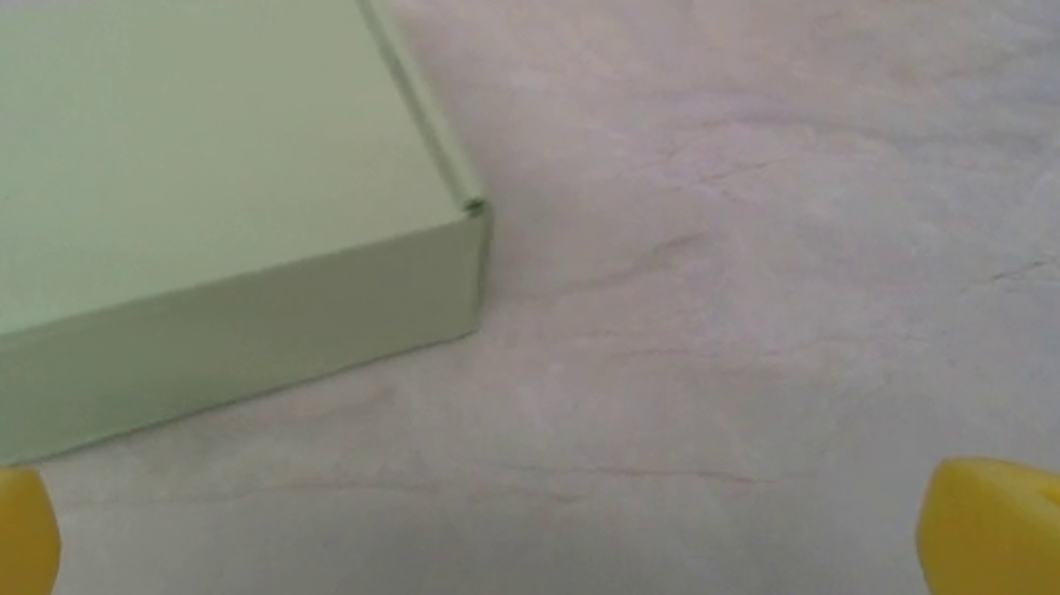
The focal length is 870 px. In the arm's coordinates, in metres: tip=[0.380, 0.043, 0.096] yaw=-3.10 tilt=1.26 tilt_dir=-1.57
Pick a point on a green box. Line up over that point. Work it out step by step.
Green box: pixel (109, 181)
Going straight down, the gripper lands: below the picture
Offset right in the picture ≈ -0.073 m
Offset up in the picture ≈ 0.088 m
Picture right, in the arm's axes = (cos(yaw), sin(yaw)) = (cos(-3.10), sin(-3.10)) = (-0.999, -0.042)
Picture up, in the arm's axes = (-sin(yaw), cos(yaw)) = (0.042, -0.999)
Move = offset right * picture right + offset up * picture up = -0.073 * (-0.999, -0.042) + 0.088 * (0.042, -0.999) = (0.077, -0.085) m
Target = tip + move = (0.380, 0.043) + (0.077, -0.085) = (0.457, -0.042) m
Length of the move = sqrt(0.077^2 + (-0.085)^2) = 0.115 m
Lined up before moving (within 0.02 m)? 0.115 >= 0.02, so no
